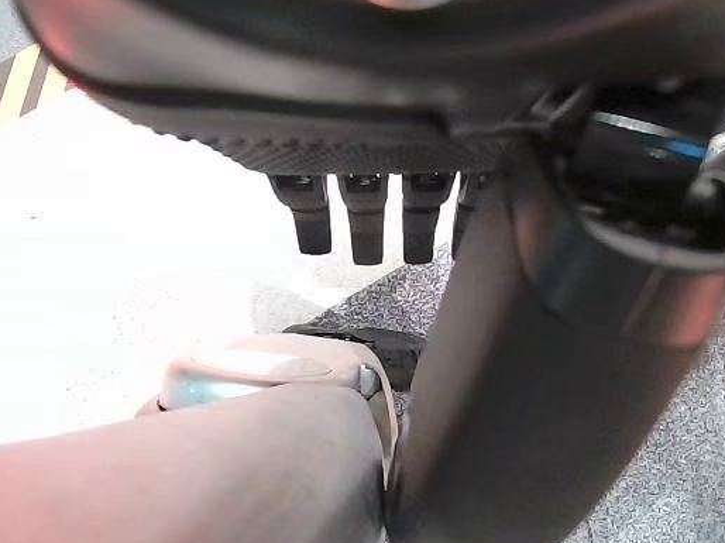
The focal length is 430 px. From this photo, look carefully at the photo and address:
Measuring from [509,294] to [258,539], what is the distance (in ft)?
0.188

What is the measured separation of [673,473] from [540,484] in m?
0.613

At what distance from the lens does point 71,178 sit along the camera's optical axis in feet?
1.840

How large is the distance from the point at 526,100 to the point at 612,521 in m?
0.626

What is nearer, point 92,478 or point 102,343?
point 92,478

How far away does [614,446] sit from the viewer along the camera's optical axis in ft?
0.218

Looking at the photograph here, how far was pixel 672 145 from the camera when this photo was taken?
0.049 meters

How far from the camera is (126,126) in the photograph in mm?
578

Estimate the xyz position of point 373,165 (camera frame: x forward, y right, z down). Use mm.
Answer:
(83, 2, -20)

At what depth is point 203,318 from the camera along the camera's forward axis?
1.758ft

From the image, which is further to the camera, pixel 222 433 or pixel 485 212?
pixel 222 433

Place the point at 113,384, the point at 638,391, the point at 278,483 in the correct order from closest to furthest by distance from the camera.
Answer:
the point at 638,391, the point at 278,483, the point at 113,384

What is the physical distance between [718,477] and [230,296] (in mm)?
663

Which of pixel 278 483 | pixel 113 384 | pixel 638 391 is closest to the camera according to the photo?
pixel 638 391

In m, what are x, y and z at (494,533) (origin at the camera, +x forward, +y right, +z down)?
(0.084, 0.027, 0.053)

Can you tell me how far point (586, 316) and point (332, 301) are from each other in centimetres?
49.9

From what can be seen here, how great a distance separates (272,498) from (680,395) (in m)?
0.639

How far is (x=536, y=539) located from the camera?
8.2cm

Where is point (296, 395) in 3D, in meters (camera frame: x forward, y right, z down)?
(0.141, -0.022, 0.041)

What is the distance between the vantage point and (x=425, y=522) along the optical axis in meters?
0.095

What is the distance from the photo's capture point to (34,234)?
0.545 metres

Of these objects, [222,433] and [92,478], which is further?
[222,433]

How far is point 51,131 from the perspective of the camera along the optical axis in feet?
1.877
